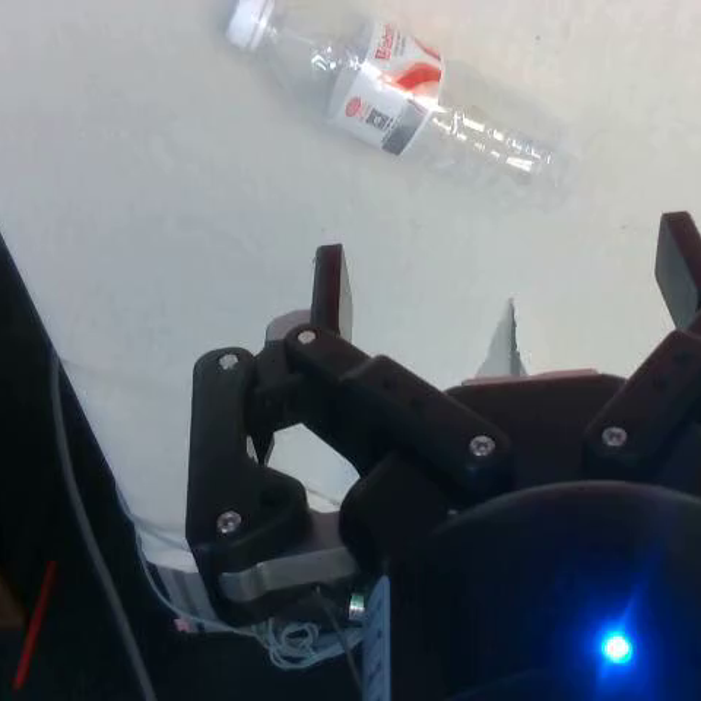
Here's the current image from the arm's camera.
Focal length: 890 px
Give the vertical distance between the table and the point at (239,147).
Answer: 0.0 centimeters.
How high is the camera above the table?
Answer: 53.0 centimeters.
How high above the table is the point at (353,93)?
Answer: 6.3 centimeters.
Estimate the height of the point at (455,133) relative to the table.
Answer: 6.3 centimeters.
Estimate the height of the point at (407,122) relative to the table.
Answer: 6.5 centimeters.
